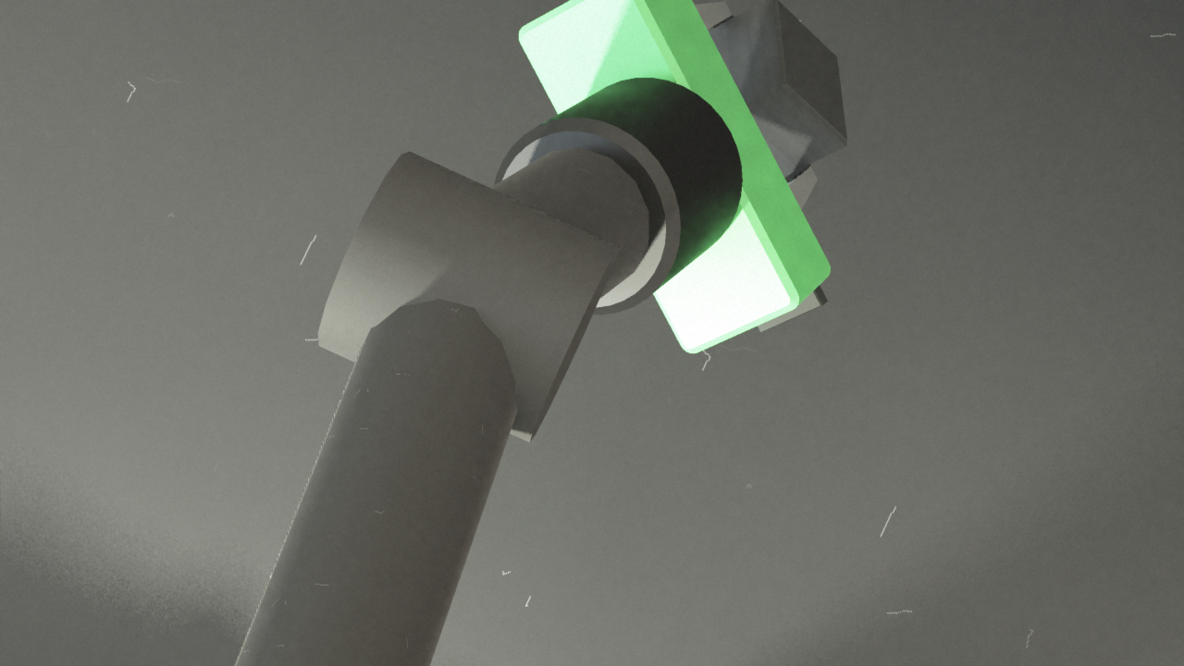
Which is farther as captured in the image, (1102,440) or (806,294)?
(1102,440)

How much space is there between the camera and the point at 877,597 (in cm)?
102.3

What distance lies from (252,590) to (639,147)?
440 millimetres

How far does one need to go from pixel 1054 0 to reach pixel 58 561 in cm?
48.4

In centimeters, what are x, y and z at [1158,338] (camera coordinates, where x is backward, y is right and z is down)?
(-103.2, 23.9, 0.2)

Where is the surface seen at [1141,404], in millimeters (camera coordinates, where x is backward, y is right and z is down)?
(-1030, 231, 30)

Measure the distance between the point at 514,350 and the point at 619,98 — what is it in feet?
0.407

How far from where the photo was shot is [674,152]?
654 mm

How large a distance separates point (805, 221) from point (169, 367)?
39.4 cm

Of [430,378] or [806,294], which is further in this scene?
[806,294]

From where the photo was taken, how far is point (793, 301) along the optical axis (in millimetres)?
700

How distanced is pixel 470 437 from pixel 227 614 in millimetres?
496

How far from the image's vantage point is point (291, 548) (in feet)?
1.754

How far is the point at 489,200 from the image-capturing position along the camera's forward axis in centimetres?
58.2

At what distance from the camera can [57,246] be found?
1.036m

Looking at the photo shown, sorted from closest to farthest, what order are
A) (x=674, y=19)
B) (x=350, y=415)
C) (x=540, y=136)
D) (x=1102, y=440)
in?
1. (x=350, y=415)
2. (x=540, y=136)
3. (x=674, y=19)
4. (x=1102, y=440)

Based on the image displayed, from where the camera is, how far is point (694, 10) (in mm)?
717

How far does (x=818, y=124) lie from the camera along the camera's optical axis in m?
0.773

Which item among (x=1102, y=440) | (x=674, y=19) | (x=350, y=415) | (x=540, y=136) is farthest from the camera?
(x=1102, y=440)

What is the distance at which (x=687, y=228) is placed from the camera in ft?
2.142

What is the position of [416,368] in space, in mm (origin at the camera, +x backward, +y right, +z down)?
(-556, -40, 8)

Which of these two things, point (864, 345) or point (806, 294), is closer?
point (806, 294)

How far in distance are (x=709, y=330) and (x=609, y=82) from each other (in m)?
0.078
